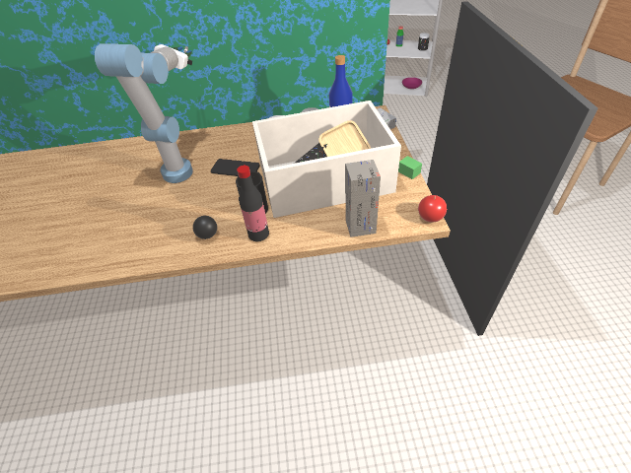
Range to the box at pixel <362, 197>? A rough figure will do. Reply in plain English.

The camera is 1.0 metres from the box at pixel <362, 197>.

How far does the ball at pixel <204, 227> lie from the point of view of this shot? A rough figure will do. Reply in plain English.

Depth: 1.1 metres.

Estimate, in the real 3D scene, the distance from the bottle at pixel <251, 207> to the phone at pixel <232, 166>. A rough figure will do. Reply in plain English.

Around 0.4 metres.

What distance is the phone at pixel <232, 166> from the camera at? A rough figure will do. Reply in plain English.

It's roughly 1.3 metres from the lens.

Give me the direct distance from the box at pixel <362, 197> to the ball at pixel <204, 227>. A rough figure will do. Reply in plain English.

Best guess: 0.4 metres.

